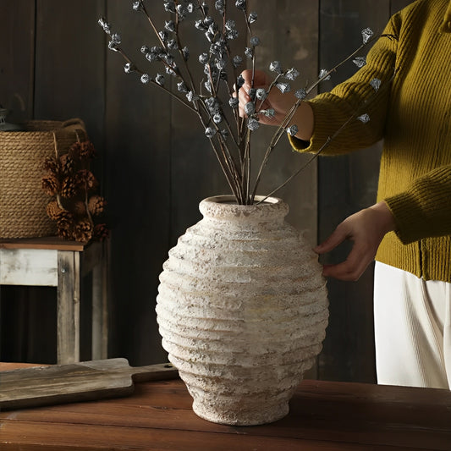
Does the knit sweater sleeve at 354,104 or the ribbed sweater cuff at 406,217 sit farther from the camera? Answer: knit sweater sleeve
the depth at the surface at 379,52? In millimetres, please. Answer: 2391
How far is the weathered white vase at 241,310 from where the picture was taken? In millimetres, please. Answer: 1723
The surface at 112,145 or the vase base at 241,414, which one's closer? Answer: vase base at 241,414
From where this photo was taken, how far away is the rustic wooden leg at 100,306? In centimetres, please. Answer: 311.9
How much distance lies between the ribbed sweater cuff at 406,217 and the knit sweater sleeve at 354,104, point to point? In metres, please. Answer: 0.408
